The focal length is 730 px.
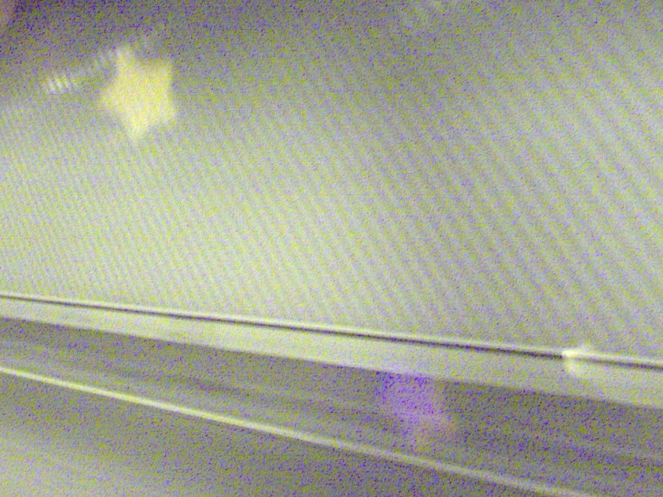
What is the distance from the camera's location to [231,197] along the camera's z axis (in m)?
6.82

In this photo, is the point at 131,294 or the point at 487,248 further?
the point at 131,294

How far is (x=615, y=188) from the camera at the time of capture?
208 inches

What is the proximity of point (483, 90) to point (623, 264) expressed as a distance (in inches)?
58.7

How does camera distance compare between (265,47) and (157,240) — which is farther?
(157,240)

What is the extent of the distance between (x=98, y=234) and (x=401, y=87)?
12.6 feet

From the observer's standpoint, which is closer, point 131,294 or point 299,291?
point 299,291

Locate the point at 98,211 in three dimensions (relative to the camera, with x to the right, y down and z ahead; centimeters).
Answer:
(-260, -39, 784)

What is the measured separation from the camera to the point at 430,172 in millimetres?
5856

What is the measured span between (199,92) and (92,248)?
7.43 feet

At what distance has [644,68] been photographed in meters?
5.13

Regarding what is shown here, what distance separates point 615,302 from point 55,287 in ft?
19.7

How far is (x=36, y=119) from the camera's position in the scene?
830 centimetres

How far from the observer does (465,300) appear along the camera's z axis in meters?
5.80

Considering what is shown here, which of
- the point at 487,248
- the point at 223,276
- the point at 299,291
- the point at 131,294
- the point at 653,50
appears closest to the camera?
the point at 653,50

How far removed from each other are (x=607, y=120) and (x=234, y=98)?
3100 millimetres

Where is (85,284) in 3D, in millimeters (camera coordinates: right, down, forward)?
(-2779, 415, 7984)

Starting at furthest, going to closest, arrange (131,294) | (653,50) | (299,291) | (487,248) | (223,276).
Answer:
1. (131,294)
2. (223,276)
3. (299,291)
4. (487,248)
5. (653,50)

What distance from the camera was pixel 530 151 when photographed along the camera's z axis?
5507 millimetres

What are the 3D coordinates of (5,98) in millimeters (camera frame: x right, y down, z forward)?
(-4091, -1842, 8578)

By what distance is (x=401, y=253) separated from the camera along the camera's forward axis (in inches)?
238

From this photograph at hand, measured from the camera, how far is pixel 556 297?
5.54m

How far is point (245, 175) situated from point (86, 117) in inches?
94.0
